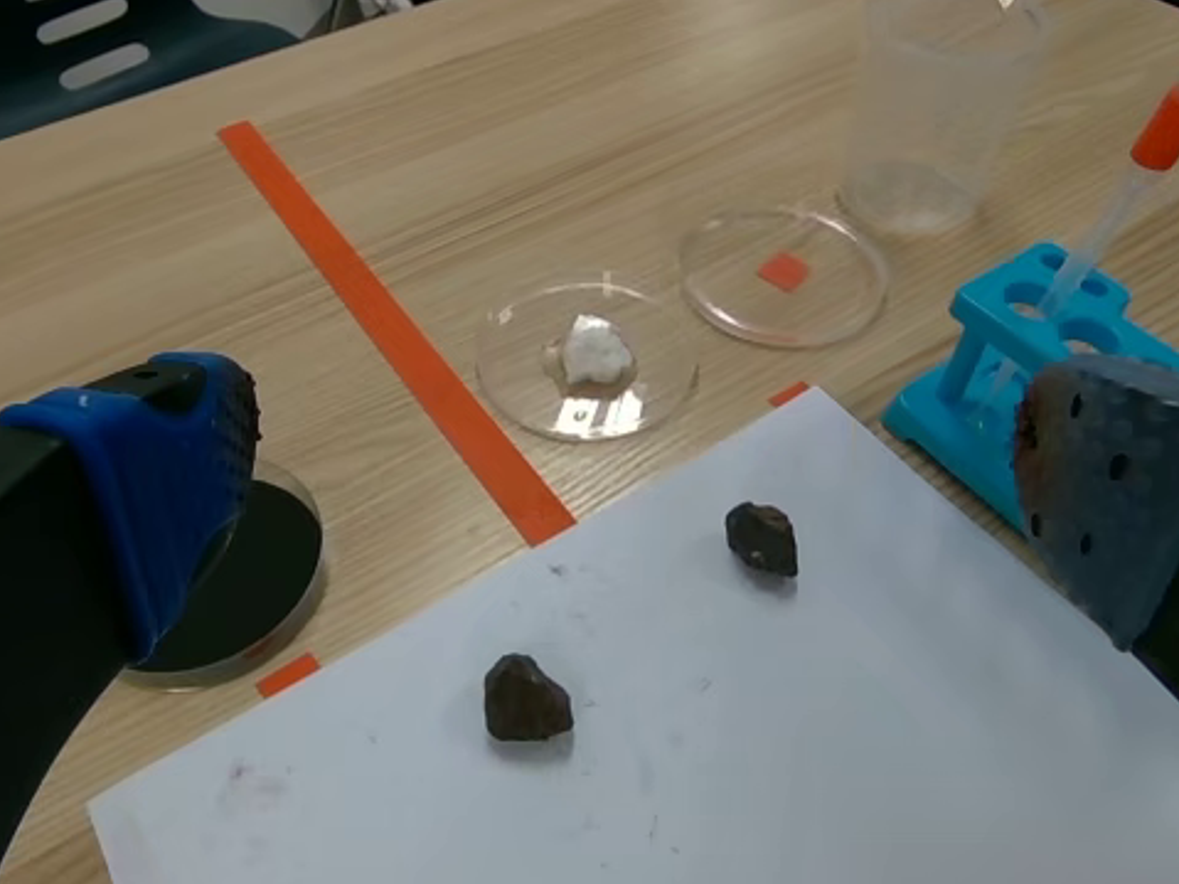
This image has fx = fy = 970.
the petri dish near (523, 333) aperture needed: 8.9 centimeters.
